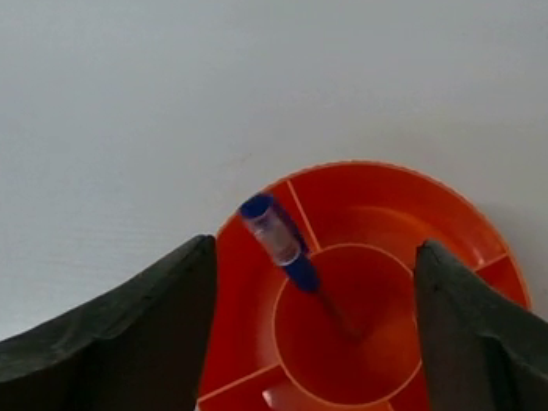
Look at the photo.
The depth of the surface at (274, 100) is 397 millimeters.
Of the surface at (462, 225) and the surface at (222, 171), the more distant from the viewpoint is the surface at (222, 171).
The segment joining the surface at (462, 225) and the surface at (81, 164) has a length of 251 millimeters.
